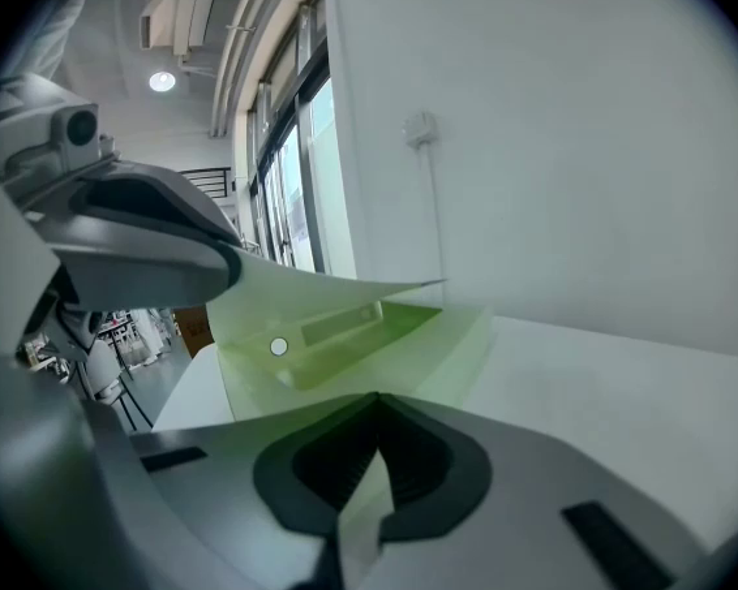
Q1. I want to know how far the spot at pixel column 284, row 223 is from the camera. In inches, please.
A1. 87.5 inches

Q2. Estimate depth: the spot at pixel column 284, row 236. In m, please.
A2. 2.255 meters

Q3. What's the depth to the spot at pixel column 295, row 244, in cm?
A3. 216.8 centimeters

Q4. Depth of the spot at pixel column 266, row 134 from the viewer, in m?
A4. 2.021 meters

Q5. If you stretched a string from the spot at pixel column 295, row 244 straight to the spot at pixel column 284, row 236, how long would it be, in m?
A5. 0.232 meters

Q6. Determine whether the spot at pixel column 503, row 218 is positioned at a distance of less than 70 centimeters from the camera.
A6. Yes

